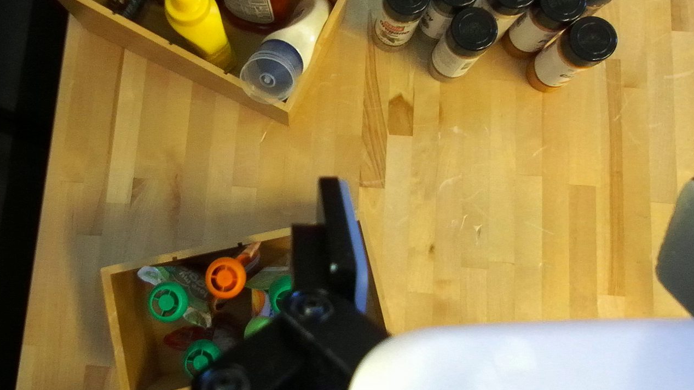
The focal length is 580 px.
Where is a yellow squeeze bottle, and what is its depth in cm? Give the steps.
Pixel: (194, 16)
Edge pixels: (186, 39), (219, 12)
Span in the image = sqrt((219 - 186)^2 + (39 - 12)^2) = 43 px
True span: about 3.9 cm
Distance from the camera = focal length * true span / span in the image = 580 * 3.9 / 43 = 52.6 cm
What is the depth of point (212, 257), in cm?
56.7
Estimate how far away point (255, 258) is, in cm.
52.1
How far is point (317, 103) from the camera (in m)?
0.651
